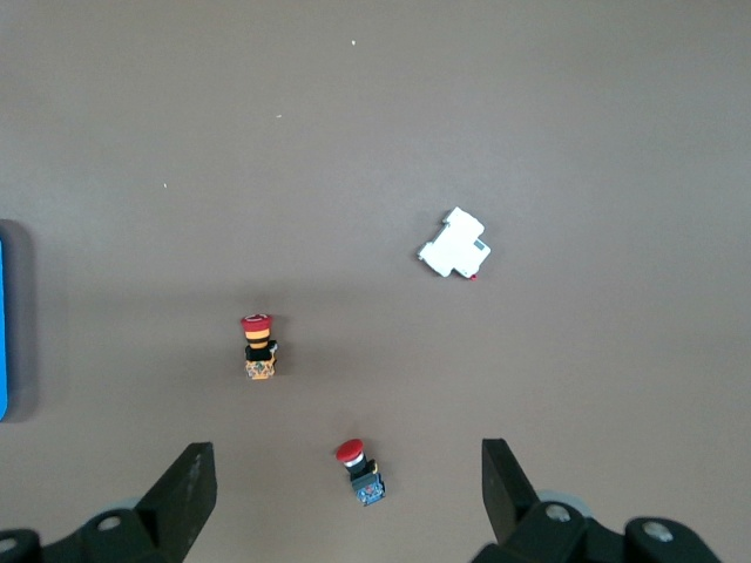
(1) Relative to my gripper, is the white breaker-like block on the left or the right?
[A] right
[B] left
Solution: [A] right
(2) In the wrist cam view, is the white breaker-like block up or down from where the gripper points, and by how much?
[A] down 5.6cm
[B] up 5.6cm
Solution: [B] up 5.6cm
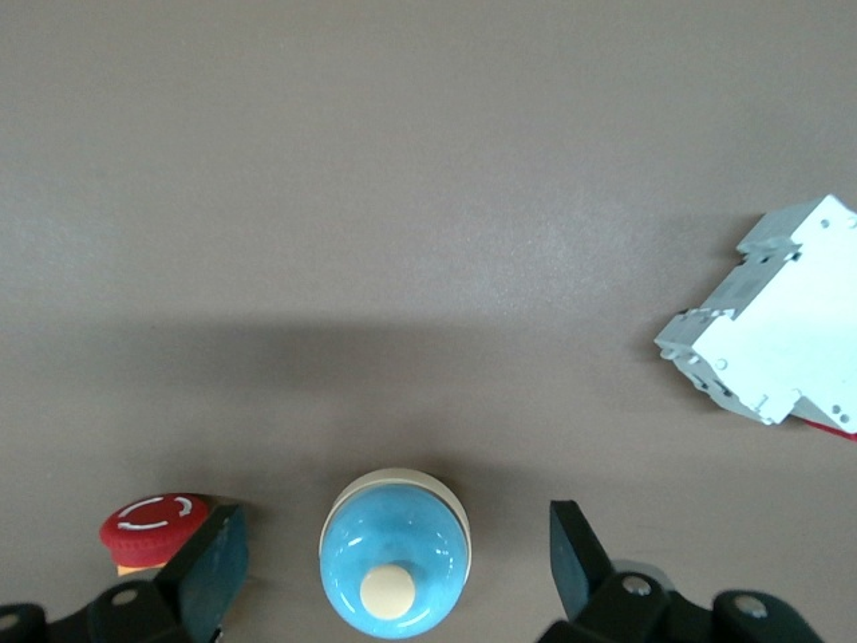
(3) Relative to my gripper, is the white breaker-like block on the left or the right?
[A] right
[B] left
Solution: [A] right
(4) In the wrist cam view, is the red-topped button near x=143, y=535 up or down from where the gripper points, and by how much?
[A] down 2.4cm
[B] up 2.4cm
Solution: [A] down 2.4cm
